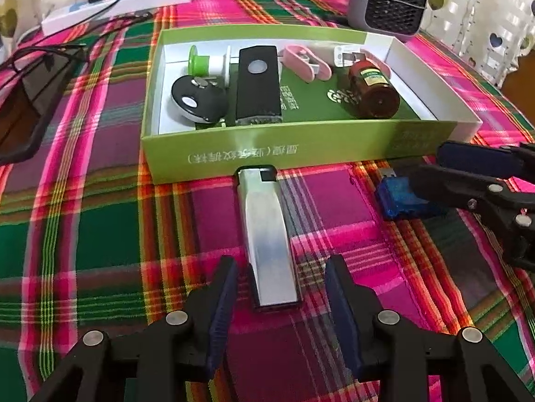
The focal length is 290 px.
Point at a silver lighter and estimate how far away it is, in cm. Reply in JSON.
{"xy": [268, 236], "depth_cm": 13.0}
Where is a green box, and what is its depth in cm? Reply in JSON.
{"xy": [303, 148], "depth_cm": 15.5}
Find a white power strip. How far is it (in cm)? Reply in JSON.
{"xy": [121, 7], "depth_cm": 31.9}
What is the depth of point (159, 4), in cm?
34.2
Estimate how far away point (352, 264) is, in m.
0.136
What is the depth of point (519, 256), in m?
0.077
